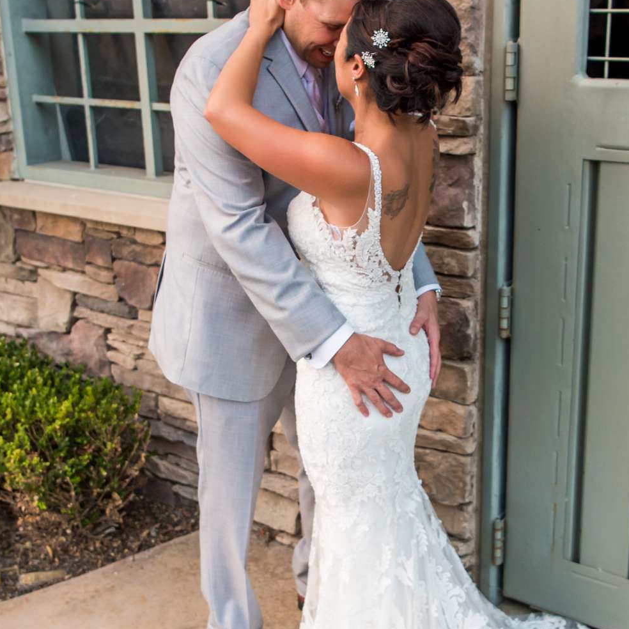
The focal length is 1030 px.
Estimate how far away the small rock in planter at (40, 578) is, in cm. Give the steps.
Edge pixels: (17, 580), (68, 576)
Actual size ~ 18.2 cm
Size in the image = sqrt((68 - 17)**2 + (580 - 576)**2) = 51 px
Distance from the camera = focal length * actual size / size in the image = 1030 * 18.2 / 51 = 367.6 cm
